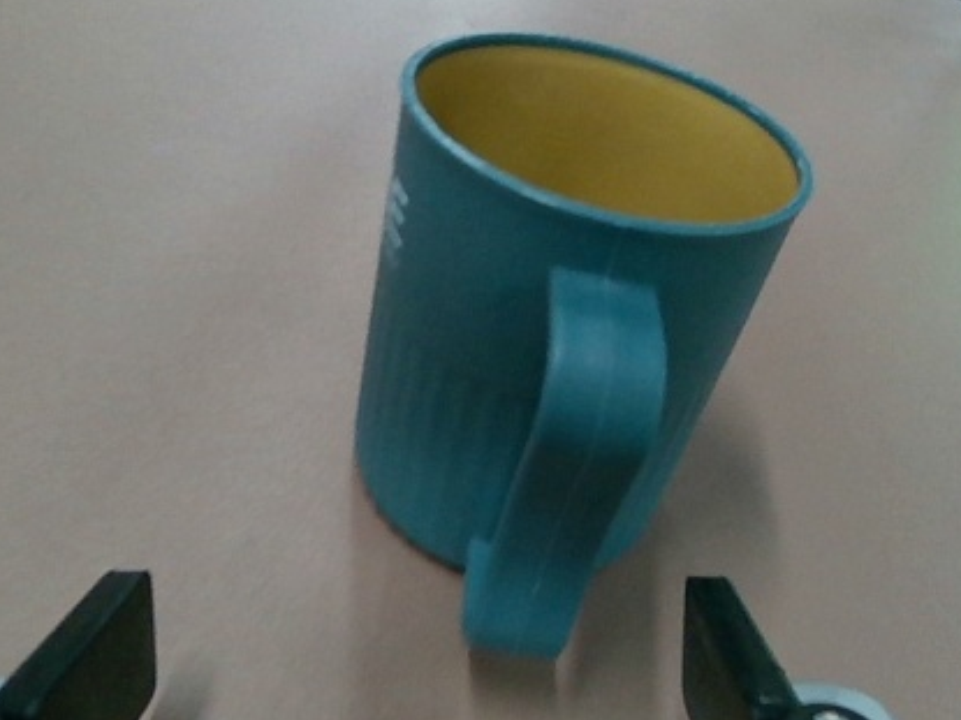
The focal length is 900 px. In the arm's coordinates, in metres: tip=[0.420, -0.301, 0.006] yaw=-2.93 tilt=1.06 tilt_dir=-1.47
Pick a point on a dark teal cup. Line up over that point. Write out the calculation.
Dark teal cup: pixel (552, 353)
Where the gripper would land: (410, 642)
Gap right in the image: about 0.010 m
Gap up in the image: about 0.000 m
Image right, in the arm's axes = (cos(yaw), sin(yaw)) = (cos(-2.93), sin(-2.93)) = (-0.978, -0.210)
Image up, in the arm's axes = (-sin(yaw), cos(yaw)) = (0.210, -0.978)
Move = gap right * image right + gap up * image up = 0.010 * (-0.978, -0.210) + 0.000 * (0.210, -0.978) = (-0.010, -0.002) m
Goal = tip + move = (0.420, -0.301) + (-0.010, -0.002) = (0.410, -0.303) m
Length of the move = sqrt((-0.010)^2 + (-0.002)^2) = 0.010 m
Already lined up (within 0.02 m)? 0.010 < 0.02, so yes
